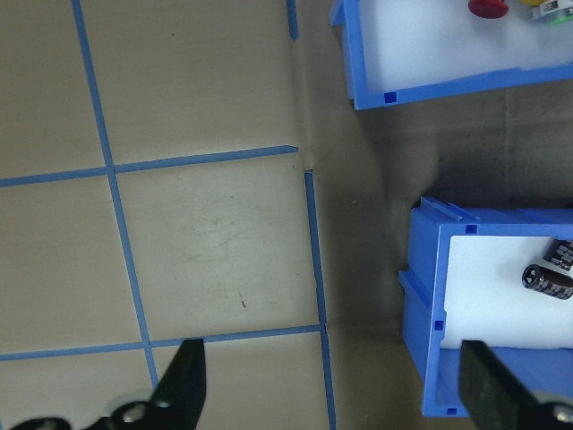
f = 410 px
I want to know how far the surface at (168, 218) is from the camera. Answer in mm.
~522 mm.
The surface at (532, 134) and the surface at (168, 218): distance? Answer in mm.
~451 mm.
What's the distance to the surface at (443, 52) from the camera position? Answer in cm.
~45.8 cm.
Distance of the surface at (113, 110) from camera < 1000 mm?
Yes.
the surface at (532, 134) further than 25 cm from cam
Yes.
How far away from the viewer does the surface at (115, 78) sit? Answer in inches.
~19.1 in.
